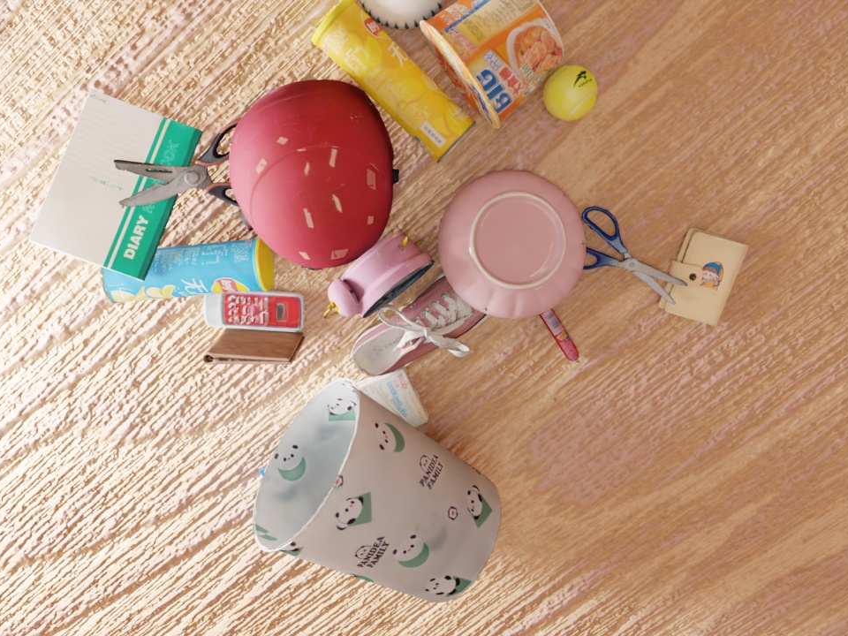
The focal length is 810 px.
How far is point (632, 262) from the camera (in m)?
1.05
